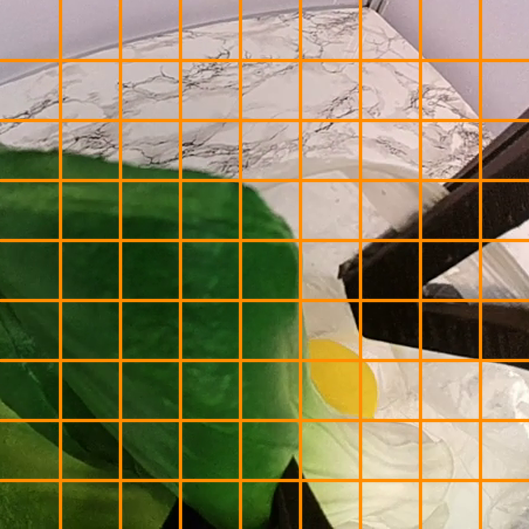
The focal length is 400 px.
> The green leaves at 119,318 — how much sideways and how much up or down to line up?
Left: 0.023 meters, up: 0.049 meters
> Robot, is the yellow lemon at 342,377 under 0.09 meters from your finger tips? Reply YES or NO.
NO
